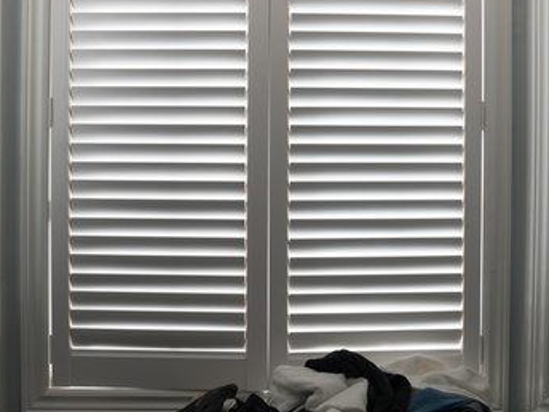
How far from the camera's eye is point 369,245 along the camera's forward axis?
220cm

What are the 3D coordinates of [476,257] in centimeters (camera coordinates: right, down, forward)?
(58, 15, 220)

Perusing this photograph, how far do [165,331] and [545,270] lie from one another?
1.08m

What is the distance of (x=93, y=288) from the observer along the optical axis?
7.19ft

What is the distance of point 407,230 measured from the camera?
2.20 m

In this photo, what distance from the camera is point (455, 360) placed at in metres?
2.21

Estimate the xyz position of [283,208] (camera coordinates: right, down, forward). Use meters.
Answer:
(0.02, 0.01, 2.19)

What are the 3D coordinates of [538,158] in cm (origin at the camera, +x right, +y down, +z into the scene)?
(74, -13, 217)

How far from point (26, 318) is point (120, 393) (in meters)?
0.34

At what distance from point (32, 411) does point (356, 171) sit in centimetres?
115

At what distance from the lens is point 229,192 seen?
2.19 metres

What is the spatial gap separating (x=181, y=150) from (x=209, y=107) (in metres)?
0.15

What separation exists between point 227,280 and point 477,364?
76 cm

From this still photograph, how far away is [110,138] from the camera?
86.2 inches

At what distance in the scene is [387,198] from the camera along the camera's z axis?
220cm

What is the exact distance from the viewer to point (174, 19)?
86.6 inches

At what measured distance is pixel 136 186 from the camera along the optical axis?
7.17 ft

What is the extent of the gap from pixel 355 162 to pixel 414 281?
382 mm
